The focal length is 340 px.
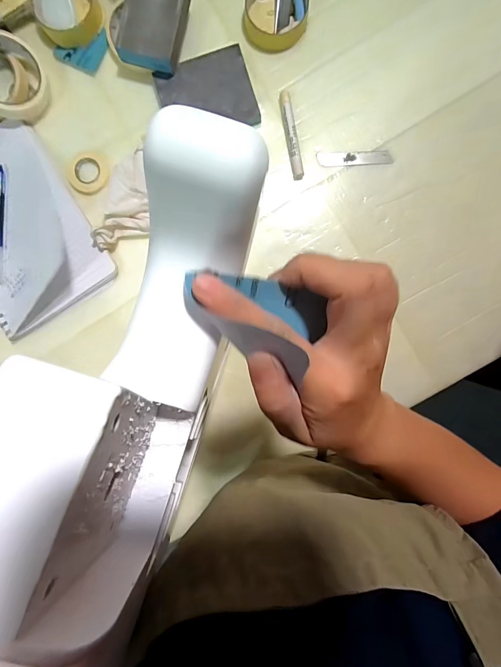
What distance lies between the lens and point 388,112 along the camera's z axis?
45.2cm

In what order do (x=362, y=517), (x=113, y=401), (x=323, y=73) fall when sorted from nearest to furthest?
(x=113, y=401)
(x=362, y=517)
(x=323, y=73)

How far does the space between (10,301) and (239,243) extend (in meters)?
0.443

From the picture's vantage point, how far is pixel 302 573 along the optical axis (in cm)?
17.6

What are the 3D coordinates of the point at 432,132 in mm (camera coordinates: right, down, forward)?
(244, -270, 453)

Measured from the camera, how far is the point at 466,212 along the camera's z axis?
1.488 ft

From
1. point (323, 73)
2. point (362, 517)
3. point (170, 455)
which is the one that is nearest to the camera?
point (170, 455)

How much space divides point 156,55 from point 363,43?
10.70 inches

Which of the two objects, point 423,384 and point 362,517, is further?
point 423,384

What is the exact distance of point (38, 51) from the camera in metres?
0.428

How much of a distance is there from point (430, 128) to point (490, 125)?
7.8cm

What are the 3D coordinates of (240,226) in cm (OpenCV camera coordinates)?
(-0.4, -4.3, 13.5)

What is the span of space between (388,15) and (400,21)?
0.019m

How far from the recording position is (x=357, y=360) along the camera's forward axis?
0.532ft

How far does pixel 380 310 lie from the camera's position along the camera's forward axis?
15.9 centimetres

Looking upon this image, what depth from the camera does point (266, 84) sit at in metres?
0.443

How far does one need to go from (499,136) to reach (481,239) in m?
0.135

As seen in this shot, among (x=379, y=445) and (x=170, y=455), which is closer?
(x=170, y=455)

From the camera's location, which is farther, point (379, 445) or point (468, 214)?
point (468, 214)

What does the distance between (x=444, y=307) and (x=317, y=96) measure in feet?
1.085

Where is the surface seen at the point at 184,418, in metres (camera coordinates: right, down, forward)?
(-0.030, 0.039, 0.152)

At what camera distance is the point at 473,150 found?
0.449m

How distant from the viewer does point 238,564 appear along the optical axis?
0.608 feet
